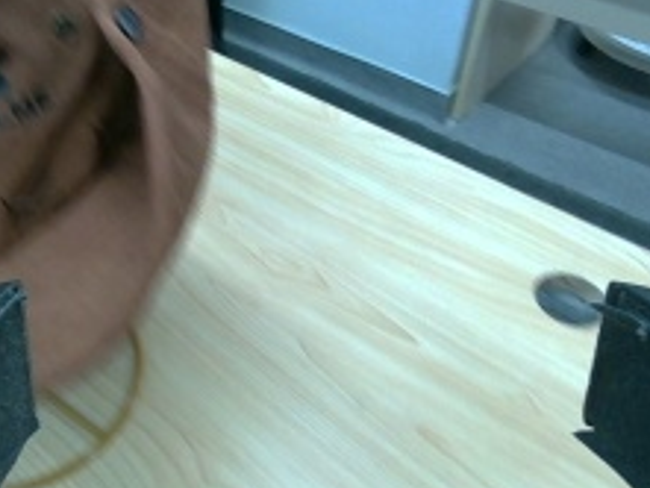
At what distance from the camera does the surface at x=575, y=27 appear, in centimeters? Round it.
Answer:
Measured from the camera, the surface at x=575, y=27 is 210 centimeters away.
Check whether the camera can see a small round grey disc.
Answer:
yes
